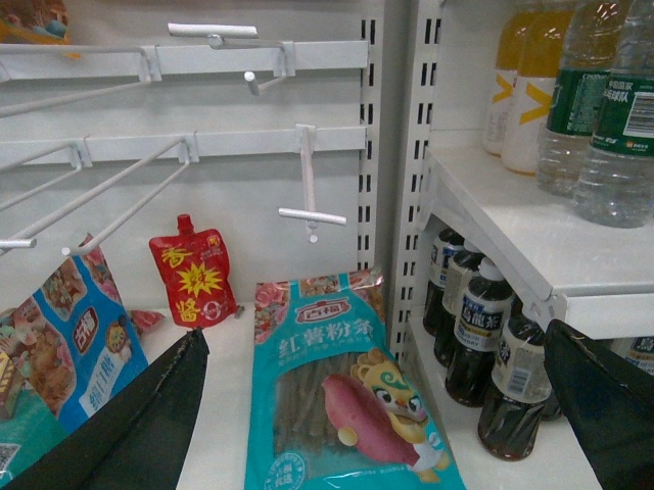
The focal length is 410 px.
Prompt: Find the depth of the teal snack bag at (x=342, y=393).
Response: 0.434 m

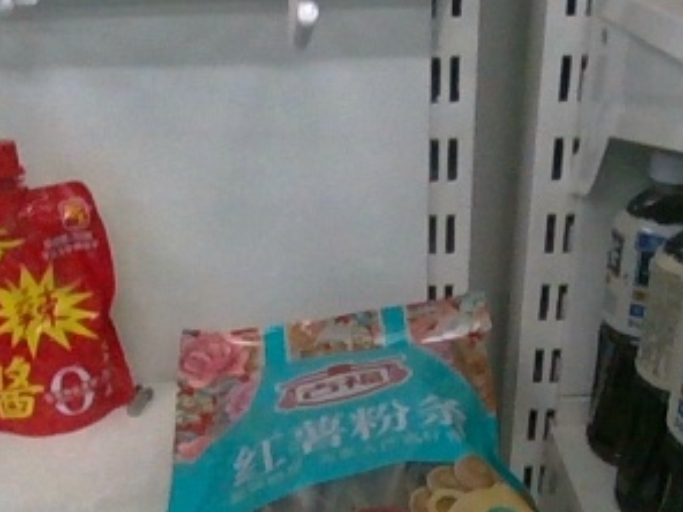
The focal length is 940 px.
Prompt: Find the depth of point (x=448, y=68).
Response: 0.571 m

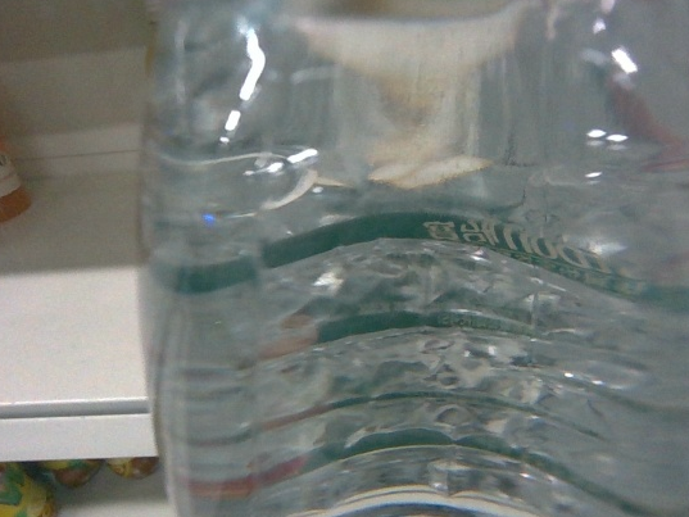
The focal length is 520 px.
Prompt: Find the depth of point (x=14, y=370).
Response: 0.334 m

